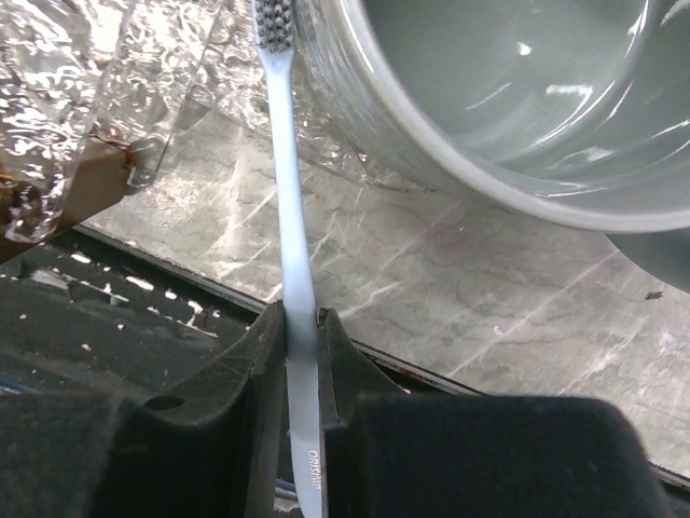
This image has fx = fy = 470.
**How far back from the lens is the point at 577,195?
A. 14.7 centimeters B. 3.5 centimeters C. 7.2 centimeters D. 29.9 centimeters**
C

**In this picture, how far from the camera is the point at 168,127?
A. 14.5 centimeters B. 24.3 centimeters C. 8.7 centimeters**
A

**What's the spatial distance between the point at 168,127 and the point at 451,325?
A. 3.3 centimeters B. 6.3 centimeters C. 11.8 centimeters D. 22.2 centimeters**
C

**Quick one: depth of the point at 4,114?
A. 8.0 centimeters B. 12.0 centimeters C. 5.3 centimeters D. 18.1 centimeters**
A

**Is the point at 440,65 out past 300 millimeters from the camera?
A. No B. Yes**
A

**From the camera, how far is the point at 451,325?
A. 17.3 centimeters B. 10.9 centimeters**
A

